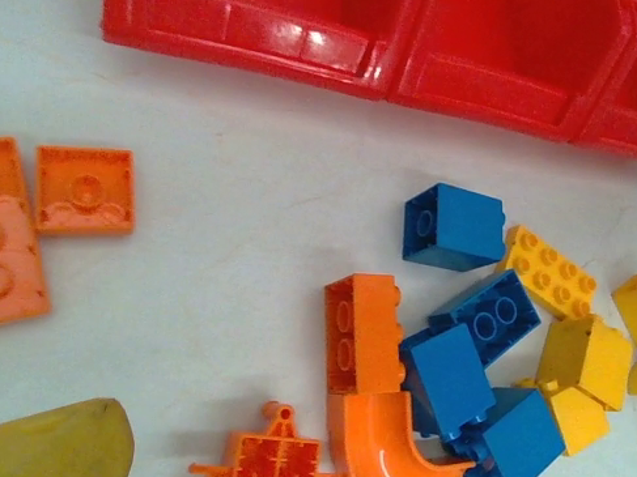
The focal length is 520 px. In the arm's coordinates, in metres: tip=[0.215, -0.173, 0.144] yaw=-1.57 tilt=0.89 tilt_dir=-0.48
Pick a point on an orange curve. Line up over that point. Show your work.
Orange curve: at (398, 463)
Where the gripper would land: (223, 410)
Offset right in the image: about 0.071 m
Offset up in the image: about -0.022 m
Image right, in the arm's axes = (cos(yaw), sin(yaw)) = (cos(-1.57), sin(-1.57)) = (0.001, -1.000)
Image up, in the arm's axes = (-sin(yaw), cos(yaw)) = (1.000, 0.001)
Move = offset right * image right + offset up * image up = 0.071 * (0.001, -1.000) + (-0.022) * (1.000, 0.001) = (-0.022, -0.071) m
New position = tip + move = (0.215, -0.173) + (-0.022, -0.071) = (0.193, -0.244) m
Length of the move = sqrt((-0.022)^2 + (-0.071)^2) = 0.074 m
Lined up before the move (within 0.02 m)? 0.074 >= 0.02, so no
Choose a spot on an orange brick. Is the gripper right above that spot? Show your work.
Orange brick: at (361, 332)
Where the gripper would land: (223, 410)
Offset right in the image: about 0.044 m
Offset up in the image: about 0.029 m
Image right, in the arm's axes = (cos(yaw), sin(yaw)) = (cos(-1.57), sin(-1.57)) = (0.001, -1.000)
Image up, in the arm's axes = (-sin(yaw), cos(yaw)) = (1.000, 0.001)
Move = offset right * image right + offset up * image up = 0.044 * (0.001, -1.000) + 0.029 * (1.000, 0.001) = (0.029, -0.044) m
New position = tip + move = (0.215, -0.173) + (0.029, -0.044) = (0.244, -0.217) m
Length of the move = sqrt(0.029^2 + (-0.044)^2) = 0.053 m
Lined up (within 0.02 m)? 0.053 >= 0.02, so no
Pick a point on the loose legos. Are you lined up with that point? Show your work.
Loose legos: at (483, 352)
Where the gripper would land: (223, 410)
Offset right in the image: about 0.116 m
Offset up in the image: about 0.025 m
Image right, in the arm's axes = (cos(yaw), sin(yaw)) = (cos(-1.57), sin(-1.57)) = (0.001, -1.000)
Image up, in the arm's axes = (-sin(yaw), cos(yaw)) = (1.000, 0.001)
Move = offset right * image right + offset up * image up = 0.116 * (0.001, -1.000) + 0.025 * (1.000, 0.001) = (0.025, -0.116) m
New position = tip + move = (0.215, -0.173) + (0.025, -0.116) = (0.240, -0.289) m
Length of the move = sqrt(0.025^2 + (-0.116)^2) = 0.119 m
Lined up (within 0.02 m)? 0.119 >= 0.02, so no
